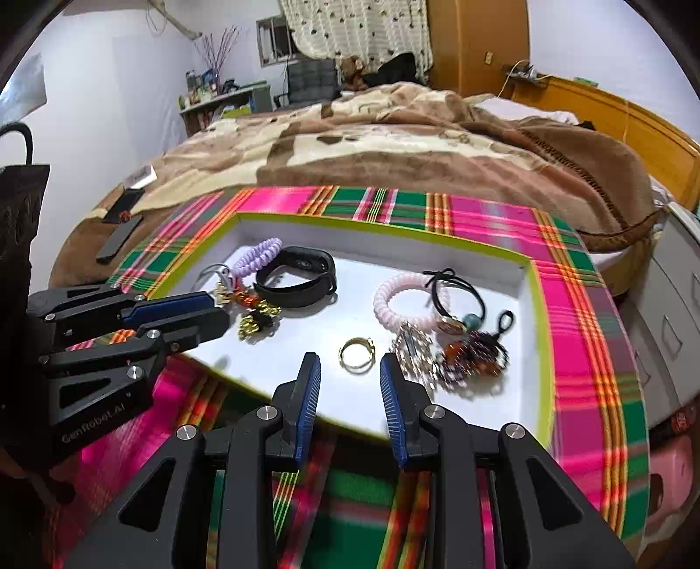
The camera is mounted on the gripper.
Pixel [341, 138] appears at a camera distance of 65.9 centimetres.
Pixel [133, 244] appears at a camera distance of 43.4 centimetres.
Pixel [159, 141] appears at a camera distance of 146.9 centimetres.
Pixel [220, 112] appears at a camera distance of 177.0 centimetres.
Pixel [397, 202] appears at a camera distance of 30.0 centimetres.
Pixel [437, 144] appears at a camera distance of 62.6 centimetres.
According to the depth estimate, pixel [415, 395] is 9.0 centimetres from the camera.
